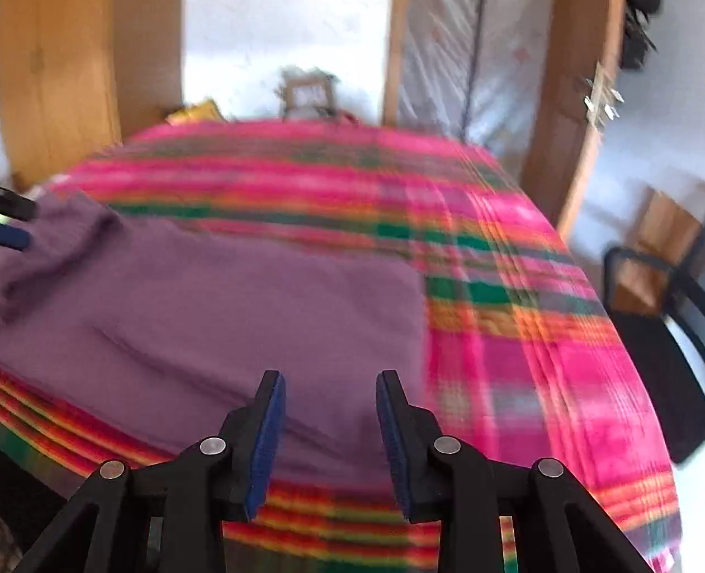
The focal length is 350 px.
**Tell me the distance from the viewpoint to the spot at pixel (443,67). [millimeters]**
1464 mm

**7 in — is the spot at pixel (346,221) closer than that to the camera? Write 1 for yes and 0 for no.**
0

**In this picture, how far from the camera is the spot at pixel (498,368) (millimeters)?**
193 mm

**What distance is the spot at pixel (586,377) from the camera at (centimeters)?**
19.0 cm

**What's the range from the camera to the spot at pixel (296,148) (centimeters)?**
50.1 cm

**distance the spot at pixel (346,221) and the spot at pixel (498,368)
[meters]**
0.191 m

